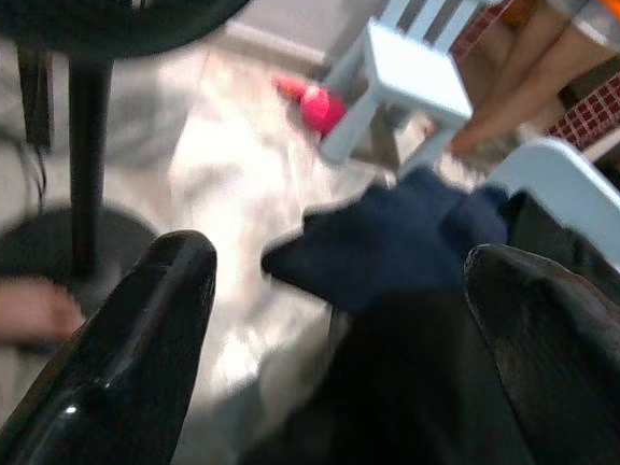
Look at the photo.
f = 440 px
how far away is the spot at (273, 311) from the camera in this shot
About 36.3 inches.

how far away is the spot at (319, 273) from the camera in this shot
About 11.7 inches.

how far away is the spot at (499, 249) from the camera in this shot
About 3.7 inches.

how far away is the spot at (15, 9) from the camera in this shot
About 9.4 inches.

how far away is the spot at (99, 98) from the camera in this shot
About 17.8 inches.

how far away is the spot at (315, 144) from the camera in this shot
About 48.7 inches.

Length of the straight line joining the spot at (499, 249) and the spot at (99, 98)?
About 18.2 inches.

